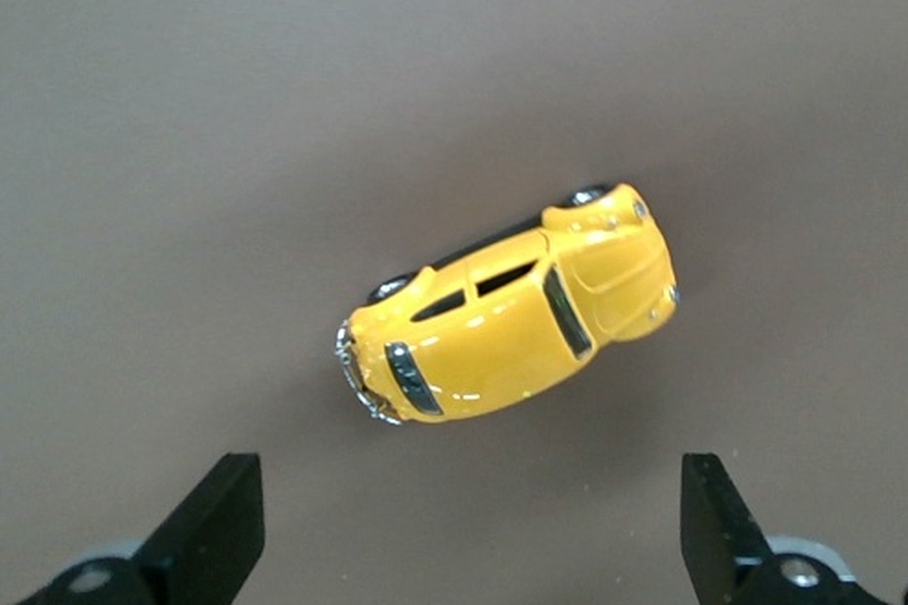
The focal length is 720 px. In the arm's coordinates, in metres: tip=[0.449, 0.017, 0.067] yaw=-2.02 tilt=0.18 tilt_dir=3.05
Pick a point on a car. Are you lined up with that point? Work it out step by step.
Car: at (462, 337)
Spot straight below the gripper: (472, 372)
Gap right in the image ≈ -0.003 m
Gap up in the image ≈ 0.011 m
Image right, in the arm's axes = (cos(yaw), sin(yaw)) = (cos(-2.02), sin(-2.02)) = (-0.434, -0.901)
Image up, in the arm's axes = (-sin(yaw), cos(yaw)) = (0.901, -0.434)
Move = gap right · image right + gap up · image up = -0.003 · (-0.434, -0.901) + 0.011 · (0.901, -0.434) = (0.011, -0.002) m
Goal = tip + move = (0.449, 0.017) + (0.011, -0.002) = (0.460, 0.015) m
Length of the move = √(0.011² + (-0.002)²) = 0.011 m
Lined up (within 0.02 m)? 0.011 < 0.02, so yes
